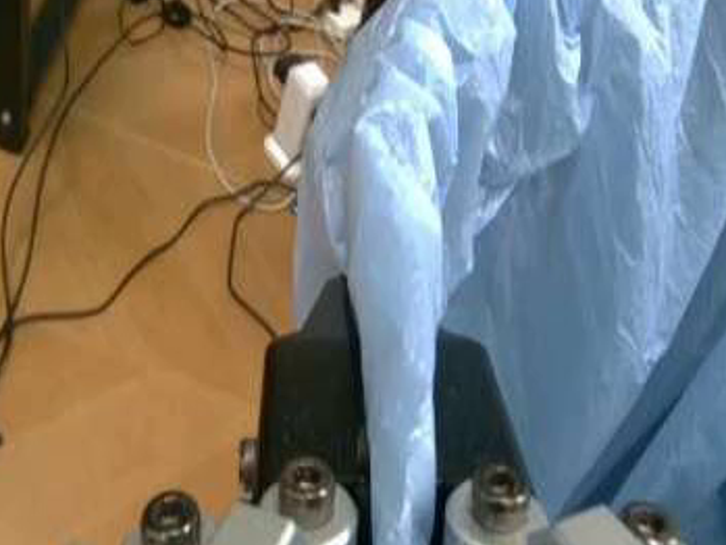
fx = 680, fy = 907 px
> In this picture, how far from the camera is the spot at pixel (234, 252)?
It's roughly 123 cm from the lens.
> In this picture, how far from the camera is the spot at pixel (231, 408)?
It's roughly 105 cm from the lens.
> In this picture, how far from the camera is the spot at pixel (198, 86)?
It's roughly 144 cm from the lens.
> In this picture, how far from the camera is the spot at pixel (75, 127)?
It's roughly 124 cm from the lens.
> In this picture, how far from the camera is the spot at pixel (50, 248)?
It's roughly 109 cm from the lens.
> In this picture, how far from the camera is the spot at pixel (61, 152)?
It's roughly 120 cm from the lens.
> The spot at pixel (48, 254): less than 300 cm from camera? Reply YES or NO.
YES.
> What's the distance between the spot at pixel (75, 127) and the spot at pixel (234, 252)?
Somewhere around 35 cm.
